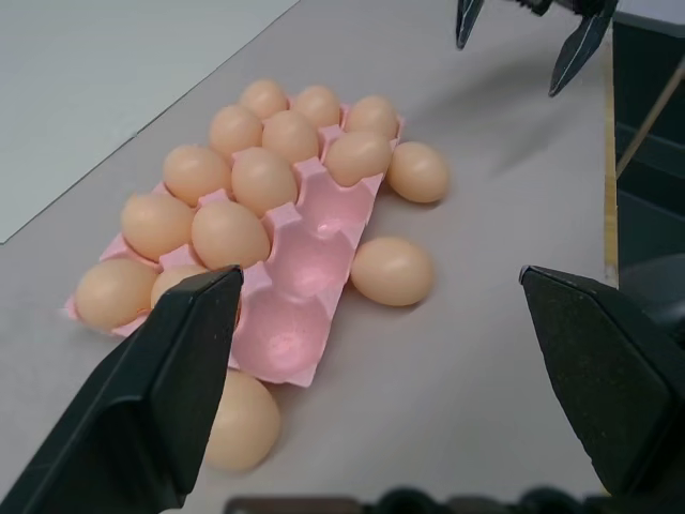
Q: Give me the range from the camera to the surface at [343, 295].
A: 24.9 centimetres
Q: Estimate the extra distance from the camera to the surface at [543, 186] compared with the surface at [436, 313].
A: 6.9 centimetres
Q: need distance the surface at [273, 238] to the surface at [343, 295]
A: 5.2 centimetres
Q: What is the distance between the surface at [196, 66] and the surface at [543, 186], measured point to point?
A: 34.8 centimetres
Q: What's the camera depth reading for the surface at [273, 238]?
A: 23.8 centimetres
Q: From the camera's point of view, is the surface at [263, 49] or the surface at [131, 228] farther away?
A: the surface at [263, 49]
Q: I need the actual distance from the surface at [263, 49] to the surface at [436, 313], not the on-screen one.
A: 36.3 centimetres
